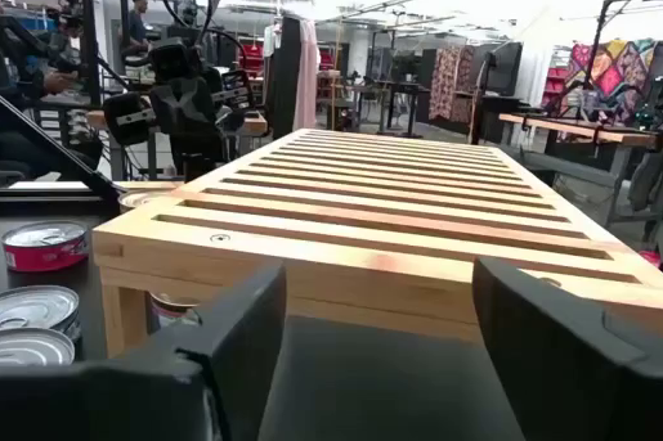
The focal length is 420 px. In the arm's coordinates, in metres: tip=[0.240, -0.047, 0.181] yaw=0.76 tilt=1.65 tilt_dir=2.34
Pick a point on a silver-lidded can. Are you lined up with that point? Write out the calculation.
Silver-lidded can: at (40, 306)
Spot straight below the gripper: (362, 372)
Error right in the image ≈ -0.271 m
Error up in the image ≈ 0.245 m
Image right, in the arm's axes = (cos(yaw), sin(yaw)) = (cos(0.76), sin(0.76)) = (0.725, 0.689)
Image up, in the arm's axes = (-sin(yaw), cos(yaw)) = (-0.689, 0.725)
Move = error right × image right + error up × image up = -0.271 × (0.725, 0.689) + 0.245 × (-0.689, 0.725) = (-0.365, -0.009) m
Target = tip + move = (0.240, -0.047) + (-0.365, -0.009) = (-0.125, -0.056) m
Distance to move = √((-0.365)² + (-0.009)²) = 0.365 m
Lined up (within 0.02 m)? 0.365 ≥ 0.02, so no
